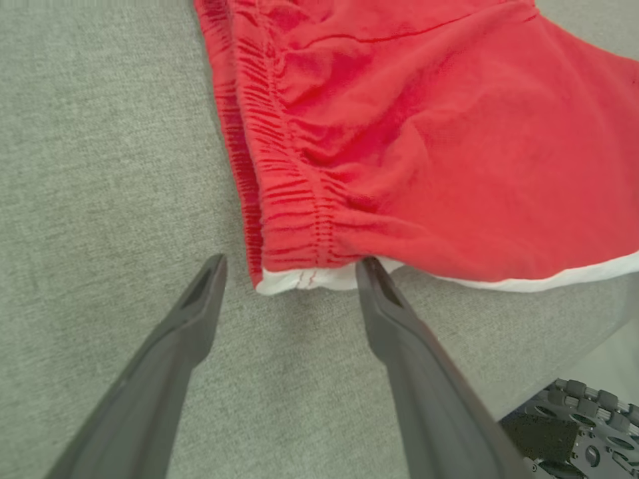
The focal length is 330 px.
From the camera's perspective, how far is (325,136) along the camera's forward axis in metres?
0.129

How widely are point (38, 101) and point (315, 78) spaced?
4.12 inches

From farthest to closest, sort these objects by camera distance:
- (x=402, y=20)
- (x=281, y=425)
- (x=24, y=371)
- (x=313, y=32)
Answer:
1. (x=402, y=20)
2. (x=313, y=32)
3. (x=281, y=425)
4. (x=24, y=371)

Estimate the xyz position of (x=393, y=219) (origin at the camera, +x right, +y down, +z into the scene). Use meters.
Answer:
(0.027, -0.007, 0.122)

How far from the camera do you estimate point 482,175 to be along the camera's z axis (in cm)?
16.5

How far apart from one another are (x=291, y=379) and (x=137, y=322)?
57mm

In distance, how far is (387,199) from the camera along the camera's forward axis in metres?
0.133

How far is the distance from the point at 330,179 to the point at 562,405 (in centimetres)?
45.6

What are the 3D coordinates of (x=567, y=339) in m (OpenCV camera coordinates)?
(0.134, 0.054, 0.186)

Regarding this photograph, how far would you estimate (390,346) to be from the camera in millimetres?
80

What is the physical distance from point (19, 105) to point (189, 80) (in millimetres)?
60

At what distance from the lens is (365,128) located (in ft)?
0.454

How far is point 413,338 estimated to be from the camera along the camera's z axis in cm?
7.5

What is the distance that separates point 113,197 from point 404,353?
4.05 inches

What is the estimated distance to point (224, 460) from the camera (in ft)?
0.353

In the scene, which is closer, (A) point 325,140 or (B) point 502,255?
(A) point 325,140

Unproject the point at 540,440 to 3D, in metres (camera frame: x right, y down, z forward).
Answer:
(0.253, 0.231, 0.392)

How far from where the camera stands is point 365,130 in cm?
13.9

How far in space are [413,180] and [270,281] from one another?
0.077 m

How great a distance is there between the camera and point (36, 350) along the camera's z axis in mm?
91

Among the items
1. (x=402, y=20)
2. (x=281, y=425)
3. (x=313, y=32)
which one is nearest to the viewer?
(x=281, y=425)

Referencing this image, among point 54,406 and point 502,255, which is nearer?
point 54,406

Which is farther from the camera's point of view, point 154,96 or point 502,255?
point 502,255
